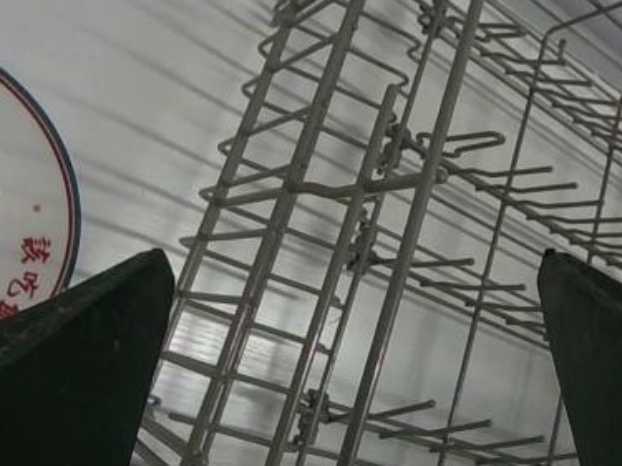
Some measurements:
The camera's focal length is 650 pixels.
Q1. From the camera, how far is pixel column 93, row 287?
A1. 120 mm.

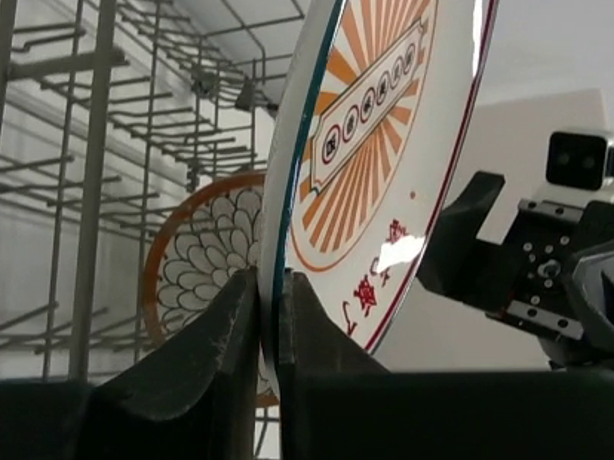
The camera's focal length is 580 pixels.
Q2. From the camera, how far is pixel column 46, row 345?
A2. 413 mm.

